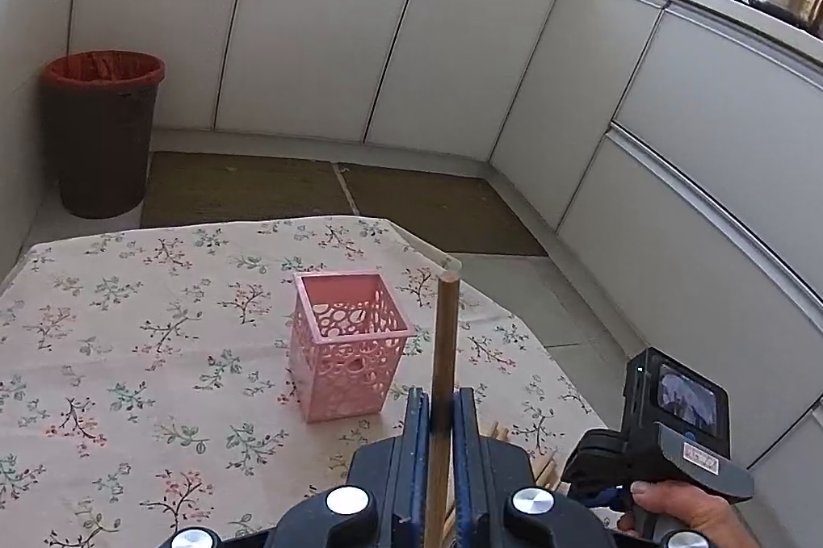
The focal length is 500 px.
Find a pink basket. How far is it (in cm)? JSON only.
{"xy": [338, 339], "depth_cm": 32.7}
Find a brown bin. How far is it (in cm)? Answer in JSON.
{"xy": [101, 95], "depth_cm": 67.7}
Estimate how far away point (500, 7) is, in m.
1.15
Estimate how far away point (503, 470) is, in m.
0.09
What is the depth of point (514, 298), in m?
1.10
